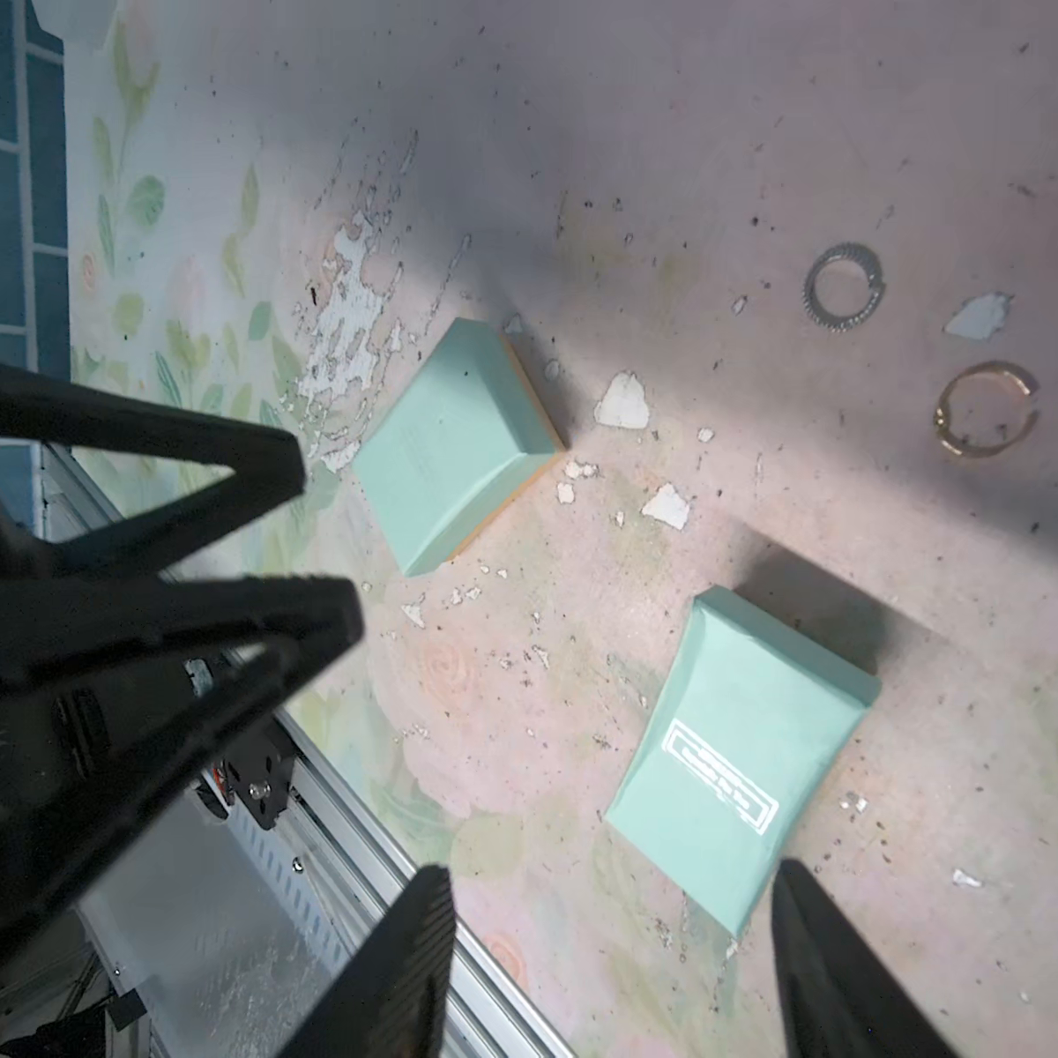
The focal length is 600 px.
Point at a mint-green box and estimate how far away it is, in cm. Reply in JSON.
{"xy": [760, 703], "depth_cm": 15.7}
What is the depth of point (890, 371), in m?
0.15
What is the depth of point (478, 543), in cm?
24.6
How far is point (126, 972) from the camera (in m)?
0.63
